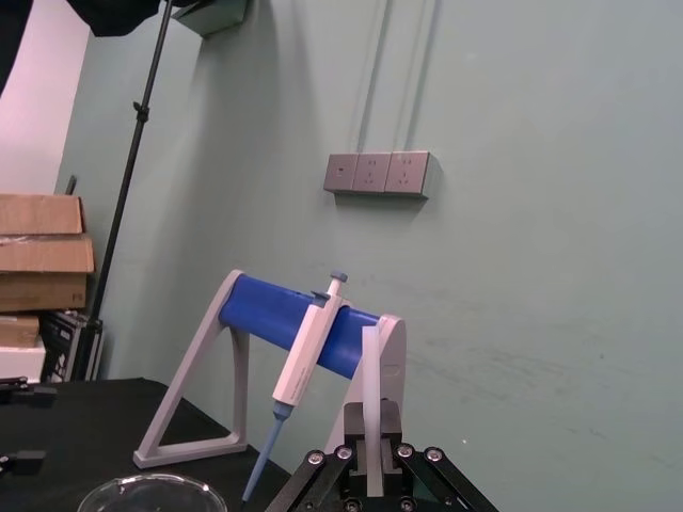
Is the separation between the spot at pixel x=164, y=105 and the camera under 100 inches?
Yep.
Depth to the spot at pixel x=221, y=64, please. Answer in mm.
Roughly 1424 millimetres.
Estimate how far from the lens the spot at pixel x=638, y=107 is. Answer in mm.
The spot at pixel x=638, y=107 sits about 648 millimetres away.
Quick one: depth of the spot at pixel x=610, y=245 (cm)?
The depth is 64.4 centimetres.
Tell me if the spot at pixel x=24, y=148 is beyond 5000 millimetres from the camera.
Nope.
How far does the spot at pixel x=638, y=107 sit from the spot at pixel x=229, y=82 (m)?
1.161 metres
